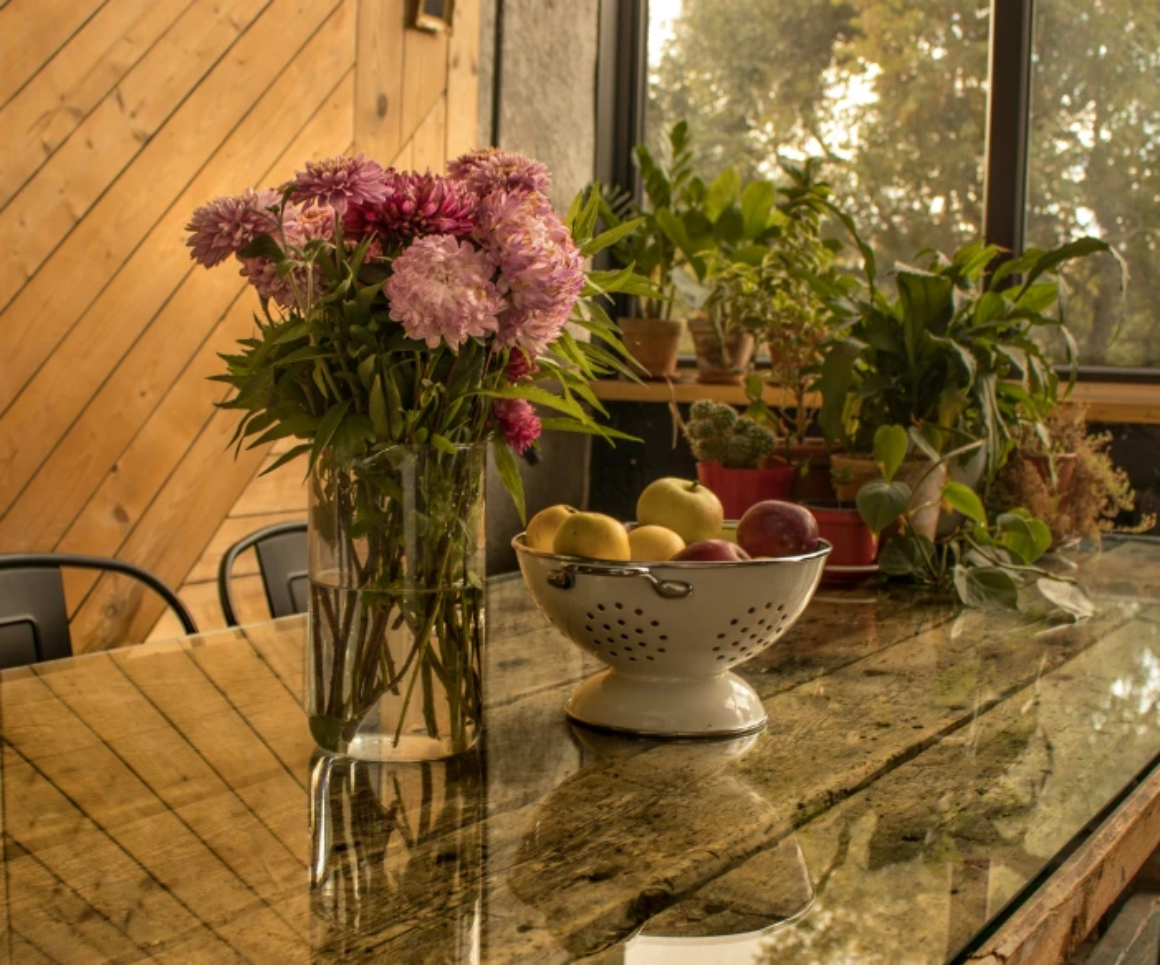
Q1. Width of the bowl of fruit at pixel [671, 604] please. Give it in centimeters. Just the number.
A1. 23.1

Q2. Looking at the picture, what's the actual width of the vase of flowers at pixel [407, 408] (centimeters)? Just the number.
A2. 30.7

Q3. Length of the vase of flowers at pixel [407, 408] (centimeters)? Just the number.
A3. 45.9

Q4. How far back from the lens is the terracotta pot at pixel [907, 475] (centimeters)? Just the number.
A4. 256.0

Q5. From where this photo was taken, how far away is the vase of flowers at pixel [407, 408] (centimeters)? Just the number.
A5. 164.3

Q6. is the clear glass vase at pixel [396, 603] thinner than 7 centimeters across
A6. no

